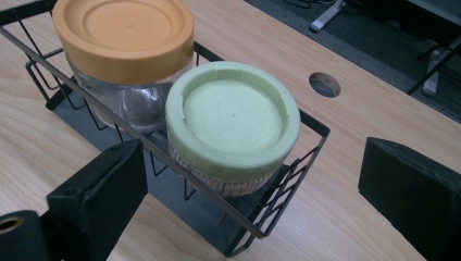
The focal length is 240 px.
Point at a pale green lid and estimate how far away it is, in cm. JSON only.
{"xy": [233, 116], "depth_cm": 14.4}
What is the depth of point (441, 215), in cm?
6.0
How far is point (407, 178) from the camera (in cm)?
6.9
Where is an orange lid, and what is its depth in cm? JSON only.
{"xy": [123, 35], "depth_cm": 14.1}
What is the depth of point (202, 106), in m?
0.145
